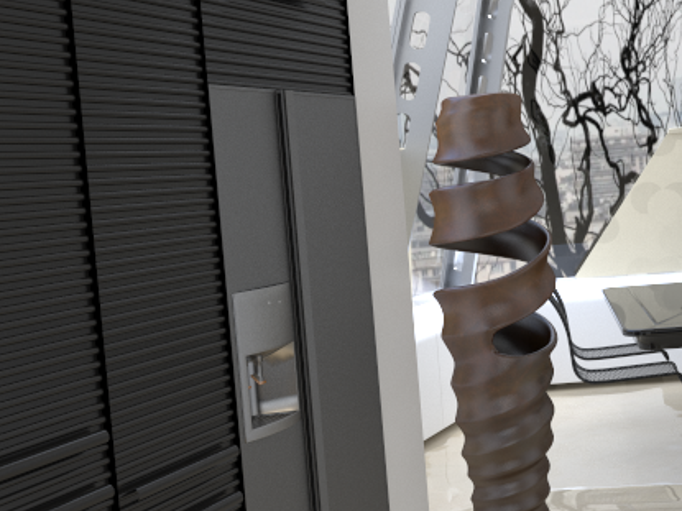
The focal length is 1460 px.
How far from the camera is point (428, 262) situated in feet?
32.9

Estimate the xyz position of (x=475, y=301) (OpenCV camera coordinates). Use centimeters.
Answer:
(51, 18, 556)

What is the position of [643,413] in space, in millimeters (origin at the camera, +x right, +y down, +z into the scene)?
(1833, 962, 8719)

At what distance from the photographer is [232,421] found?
153 inches

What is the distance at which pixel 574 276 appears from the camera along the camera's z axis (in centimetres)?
1043

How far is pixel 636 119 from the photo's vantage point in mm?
9989

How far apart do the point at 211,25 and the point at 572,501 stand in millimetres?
3454

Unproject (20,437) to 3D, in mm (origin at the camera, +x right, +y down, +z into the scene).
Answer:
(-639, 368, 3047)

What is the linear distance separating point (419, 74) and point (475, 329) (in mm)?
3185

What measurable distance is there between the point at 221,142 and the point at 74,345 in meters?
0.87

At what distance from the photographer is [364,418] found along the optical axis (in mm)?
4701

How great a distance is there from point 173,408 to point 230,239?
0.54m

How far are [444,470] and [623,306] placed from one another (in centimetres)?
130

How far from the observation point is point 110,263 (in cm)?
339

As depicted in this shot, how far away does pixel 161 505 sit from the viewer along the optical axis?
11.6 ft

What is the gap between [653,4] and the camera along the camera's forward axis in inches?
382

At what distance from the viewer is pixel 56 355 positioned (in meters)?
3.18
